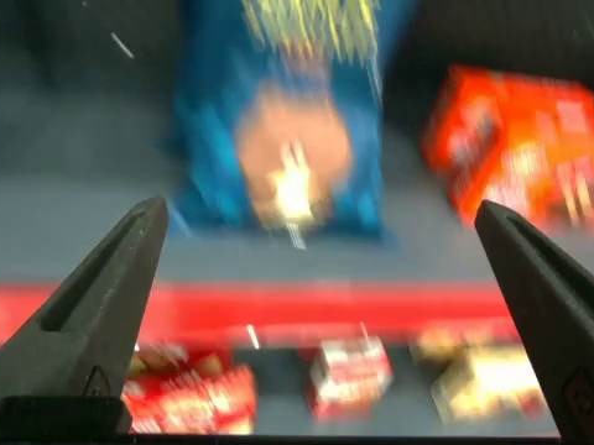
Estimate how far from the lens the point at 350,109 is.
30.3 cm
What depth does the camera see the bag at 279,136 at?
29.2 cm
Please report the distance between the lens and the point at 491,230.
11.6 cm
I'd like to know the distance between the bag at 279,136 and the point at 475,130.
27.6 cm
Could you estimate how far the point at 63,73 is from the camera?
44.9 cm
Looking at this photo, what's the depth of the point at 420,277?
34.6 cm
